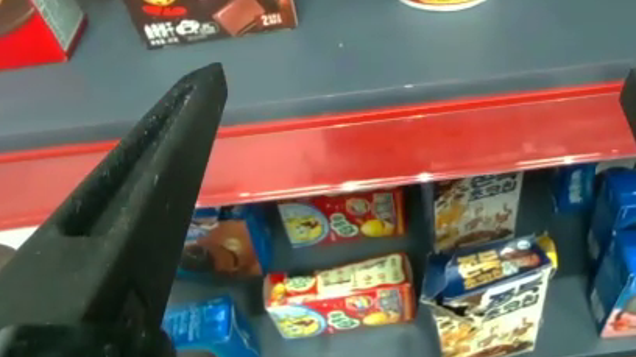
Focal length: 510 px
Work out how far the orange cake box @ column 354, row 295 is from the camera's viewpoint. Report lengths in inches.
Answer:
18.5 in.
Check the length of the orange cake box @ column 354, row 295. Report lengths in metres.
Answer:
0.135 m.
